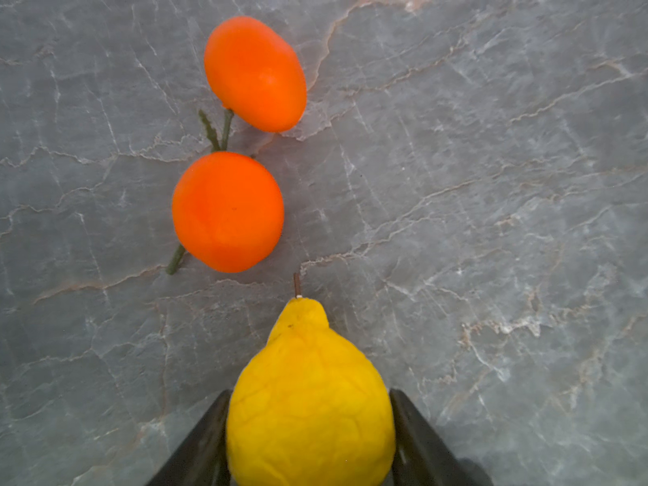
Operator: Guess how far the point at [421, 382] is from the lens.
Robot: 0.124 meters
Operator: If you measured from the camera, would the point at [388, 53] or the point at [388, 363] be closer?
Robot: the point at [388, 363]
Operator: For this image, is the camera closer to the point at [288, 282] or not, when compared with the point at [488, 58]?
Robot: yes
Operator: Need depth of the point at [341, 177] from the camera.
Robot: 0.136 meters
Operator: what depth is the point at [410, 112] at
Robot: 0.142 meters
